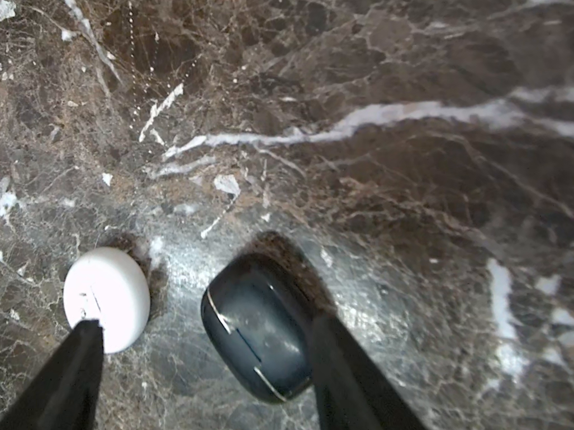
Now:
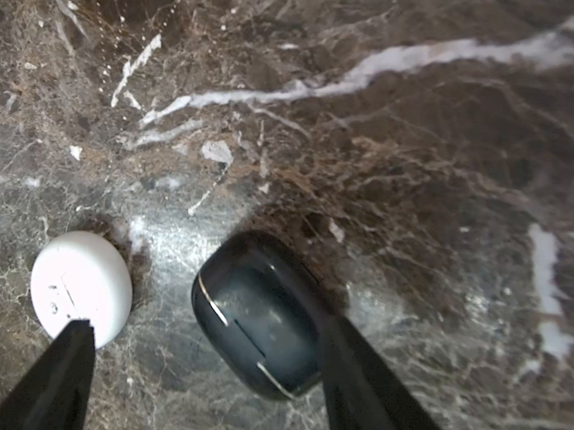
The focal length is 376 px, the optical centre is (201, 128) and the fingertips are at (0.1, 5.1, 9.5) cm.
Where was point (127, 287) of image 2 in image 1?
[146, 299]
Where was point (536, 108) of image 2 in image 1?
[491, 160]
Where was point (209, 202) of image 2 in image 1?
[219, 227]
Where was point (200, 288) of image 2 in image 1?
[208, 302]
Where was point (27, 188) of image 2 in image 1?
[63, 208]
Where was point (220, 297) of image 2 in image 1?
[225, 310]
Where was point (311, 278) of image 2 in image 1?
[303, 297]
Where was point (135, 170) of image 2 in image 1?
[157, 196]
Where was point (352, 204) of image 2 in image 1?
[339, 234]
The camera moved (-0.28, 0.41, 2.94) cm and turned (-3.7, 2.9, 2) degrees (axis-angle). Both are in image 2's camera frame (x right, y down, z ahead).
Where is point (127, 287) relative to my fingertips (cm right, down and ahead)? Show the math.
In image 1: (146, 299)
Lens distortion: small, but non-square pixels can throw off triangulation
Estimated depth ≈ 16.6 cm
Right of the camera ≈ -3.3 cm
Down from the camera ≈ 6.6 cm
From the fingertips = (right, down, depth) - fingertips = (-3.3, 6.6, 16.6) - (0.1, 5.1, 9.5) = (-3.4, 1.5, 7.1) cm
Would closing now pinch that exact spot? no
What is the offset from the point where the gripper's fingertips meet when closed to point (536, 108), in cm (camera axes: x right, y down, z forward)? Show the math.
In image 1: (491, 160)
Lens distortion: small
Corrected for the turn = (491, 160) rotated by (3.7, -2.9, -2) degrees = (462, 126)
Shift in x = 462 - 536 = -74 px
Pixels from centre = 462 - 201 = 261 px
Depth = (focal length * move right - pixels from centre * move ahead) / shift = (376 * (-0.28) - 261 * 2.94) / (-74) = (-105.28 - 767.34) / (-74) = -872.62 / (-74) = 11.8 cm
Right of the camera = (x - centre x) * depth / focal length = (536 - 201) * 11.8 / 376 = 10.5 cm
Down from the camera = (y - centre y) * depth / focal length = (108 - 128) * 11.8 / 376 = -0.6 cm
From the fingertips = (right, down, depth) - fingertips = (10.5, -0.6, 11.8) - (0.1, 5.1, 9.5) = (10.4, -5.7, 2.3) cm
Would closing now pinch that exact spot? no
